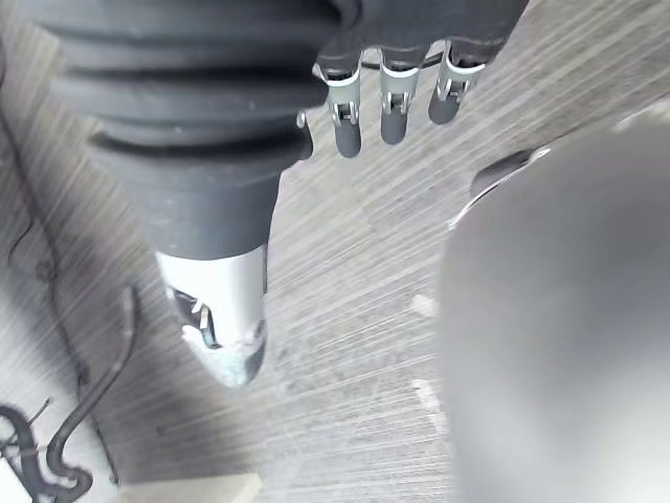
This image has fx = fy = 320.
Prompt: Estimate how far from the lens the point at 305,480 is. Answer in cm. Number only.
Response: 86.1

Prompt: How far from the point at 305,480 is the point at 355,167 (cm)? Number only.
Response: 82.5

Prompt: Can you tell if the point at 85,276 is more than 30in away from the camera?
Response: yes

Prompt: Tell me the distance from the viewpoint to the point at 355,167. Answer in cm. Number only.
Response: 65.0

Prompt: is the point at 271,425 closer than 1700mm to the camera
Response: yes

